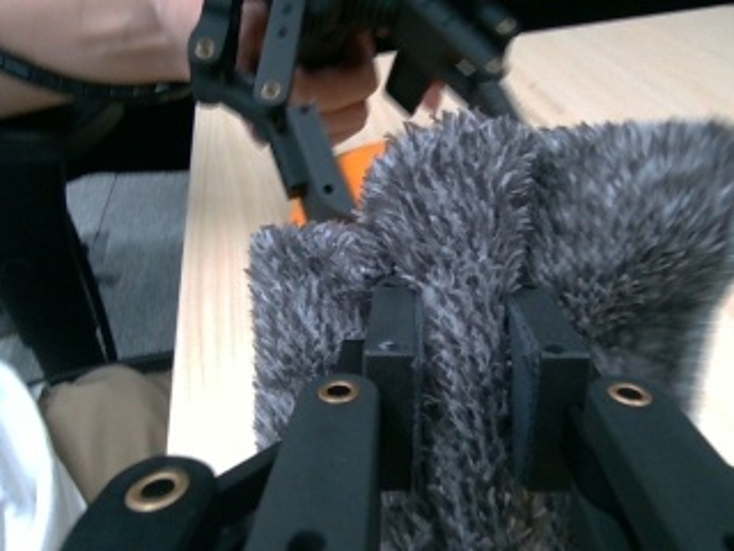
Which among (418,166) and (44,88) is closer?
(418,166)

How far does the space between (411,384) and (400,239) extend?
0.028 meters

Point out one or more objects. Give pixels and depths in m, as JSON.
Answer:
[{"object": "grey fuzzy sock", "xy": [563, 219], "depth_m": 0.089}]

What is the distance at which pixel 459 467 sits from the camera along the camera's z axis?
3.29 inches

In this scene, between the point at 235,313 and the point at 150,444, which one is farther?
the point at 150,444

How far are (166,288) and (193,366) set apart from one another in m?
1.115

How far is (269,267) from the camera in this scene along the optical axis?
9.3cm

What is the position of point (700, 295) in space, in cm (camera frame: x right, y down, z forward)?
(6.3, 0.4, 8.9)

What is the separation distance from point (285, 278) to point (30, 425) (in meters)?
0.280

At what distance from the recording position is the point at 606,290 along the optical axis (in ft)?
0.291

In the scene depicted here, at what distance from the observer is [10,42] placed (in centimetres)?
27.0

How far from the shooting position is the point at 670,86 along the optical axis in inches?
15.82

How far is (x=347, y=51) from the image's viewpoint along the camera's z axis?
0.211m

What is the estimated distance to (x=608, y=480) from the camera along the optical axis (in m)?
0.058

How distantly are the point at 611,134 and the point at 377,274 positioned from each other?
4.9 centimetres

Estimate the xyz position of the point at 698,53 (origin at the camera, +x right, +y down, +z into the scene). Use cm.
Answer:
(31.3, -21.0, 44.5)

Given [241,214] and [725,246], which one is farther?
[241,214]

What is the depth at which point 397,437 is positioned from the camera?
0.246 feet
